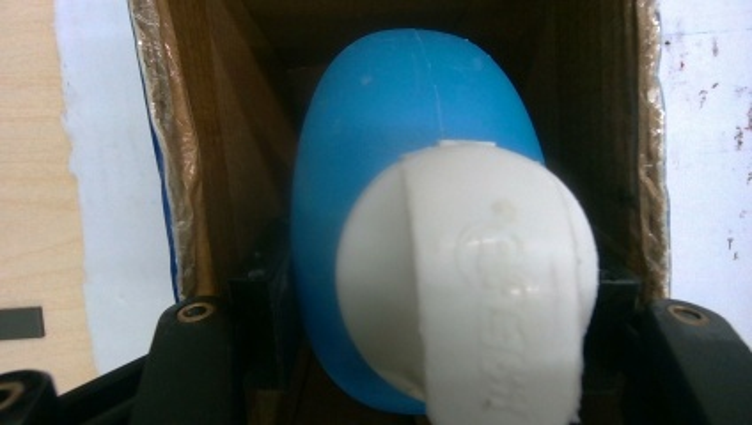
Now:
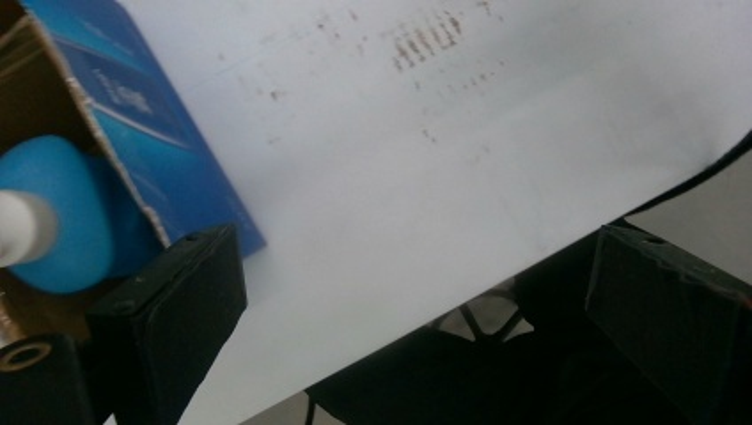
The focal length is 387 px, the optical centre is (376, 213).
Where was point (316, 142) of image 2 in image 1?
hidden
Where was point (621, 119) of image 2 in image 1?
out of view
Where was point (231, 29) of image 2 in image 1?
out of view
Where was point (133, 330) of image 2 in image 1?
on the gripper
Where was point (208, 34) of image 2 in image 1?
out of view
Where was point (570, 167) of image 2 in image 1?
out of view
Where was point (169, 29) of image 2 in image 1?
out of view
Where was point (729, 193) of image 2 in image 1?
out of view
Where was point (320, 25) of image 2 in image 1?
[666, 41]
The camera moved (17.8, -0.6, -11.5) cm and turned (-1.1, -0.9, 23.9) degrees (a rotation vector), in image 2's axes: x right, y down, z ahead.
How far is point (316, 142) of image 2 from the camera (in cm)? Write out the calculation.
In image 1: hidden, so can't triangulate
Estimated depth ≈ 35.8 cm
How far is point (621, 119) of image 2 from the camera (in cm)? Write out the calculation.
In image 1: out of view, so can't triangulate
Estimated depth ≈ 37.3 cm
